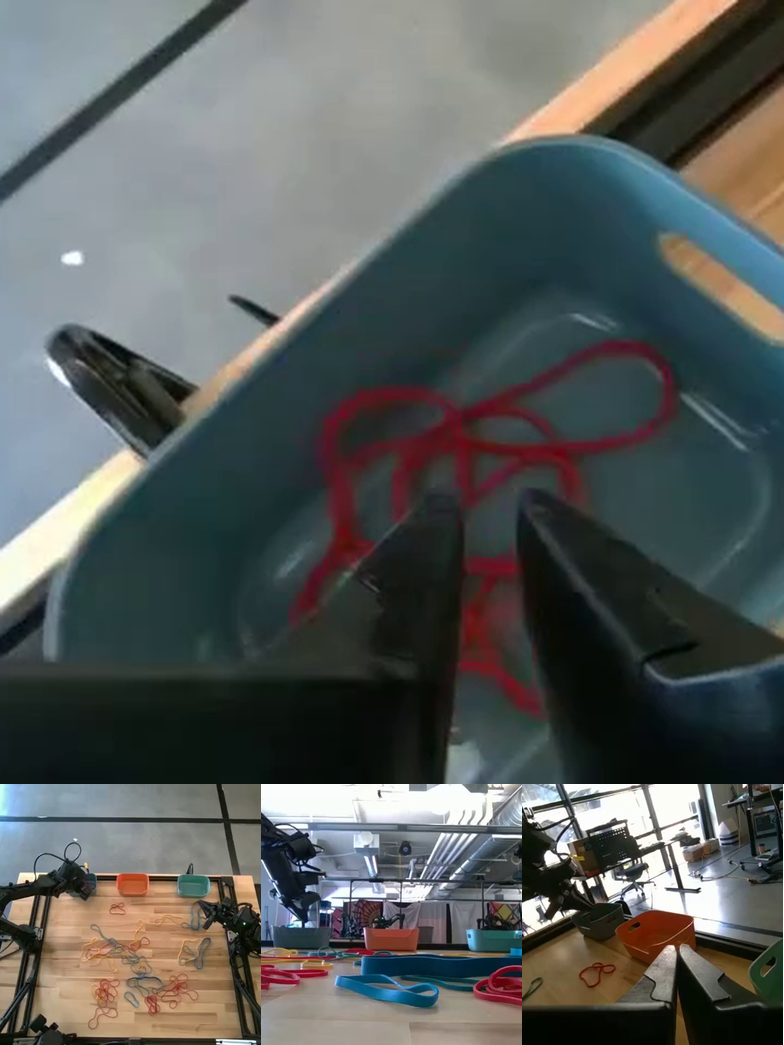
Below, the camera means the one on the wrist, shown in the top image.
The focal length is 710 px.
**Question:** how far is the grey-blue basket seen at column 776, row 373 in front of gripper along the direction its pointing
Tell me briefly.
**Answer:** Looks like 4.5 centimetres.

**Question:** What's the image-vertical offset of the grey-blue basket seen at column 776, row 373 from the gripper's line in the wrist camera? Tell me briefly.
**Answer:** Should be 1.0 centimetres up.

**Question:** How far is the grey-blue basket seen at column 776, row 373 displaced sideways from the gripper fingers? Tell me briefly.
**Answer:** Approximately 6.2 centimetres to the right.

